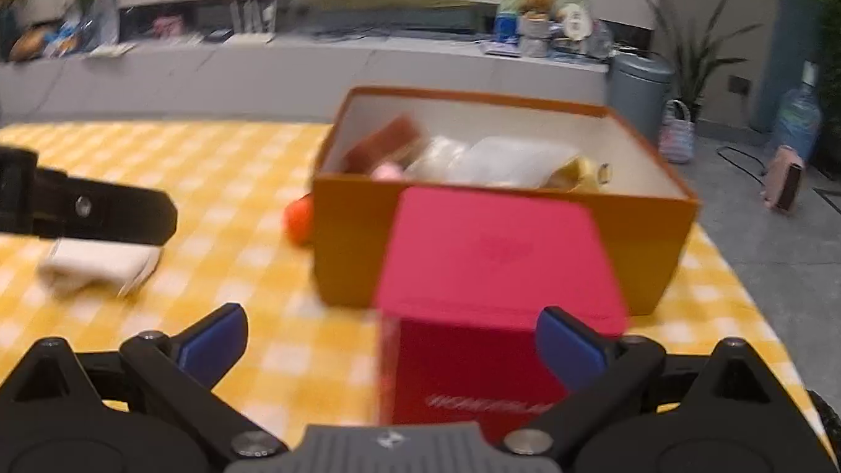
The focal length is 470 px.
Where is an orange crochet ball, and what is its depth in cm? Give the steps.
Position in the image: (295, 225)
Edges: (298, 199), (298, 245)
Size in the image = 245 - 199 = 46 px
Real size ~ 4.2 cm
Depth = focal length * real size / size in the image = 470 * 4.2 / 46 = 42.9 cm
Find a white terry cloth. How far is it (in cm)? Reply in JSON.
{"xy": [75, 264], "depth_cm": 32.0}
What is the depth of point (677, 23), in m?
1.76
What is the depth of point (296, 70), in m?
1.78
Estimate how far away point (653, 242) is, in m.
0.31
